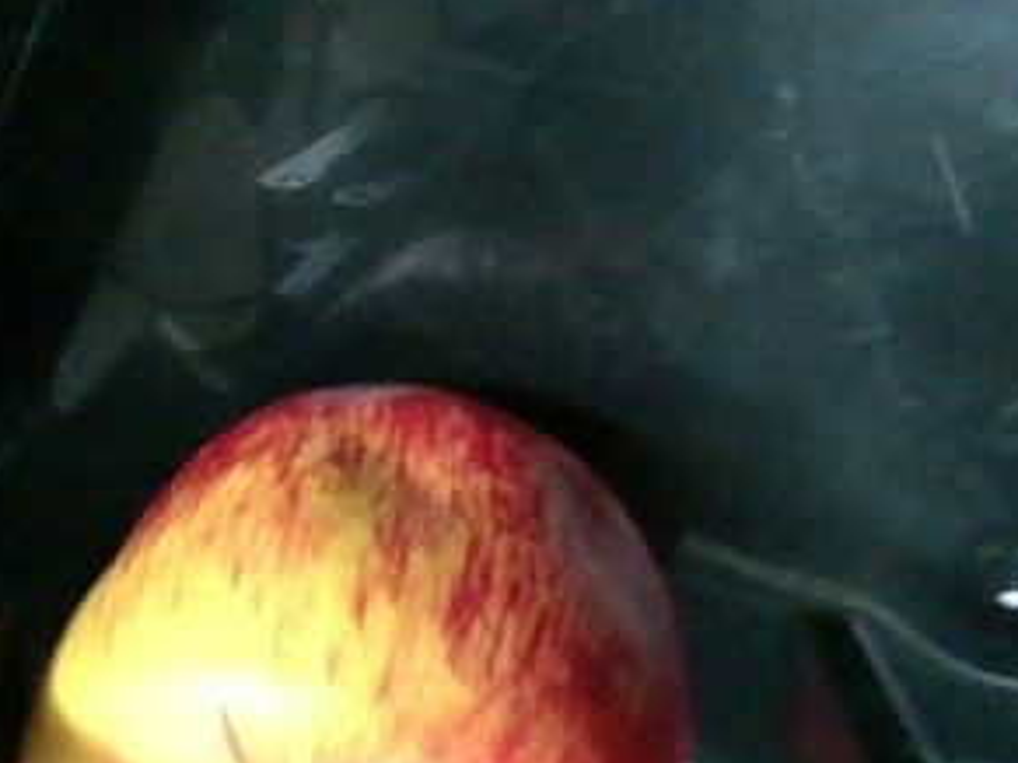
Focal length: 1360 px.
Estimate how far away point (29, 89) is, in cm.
17.9
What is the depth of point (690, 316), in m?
0.175
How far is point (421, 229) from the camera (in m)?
0.178
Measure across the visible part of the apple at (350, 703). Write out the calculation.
True size ≈ 6.3 cm
Endpoints: (36, 703), (687, 703)
Size in pixels = 687 − 36 = 651 px
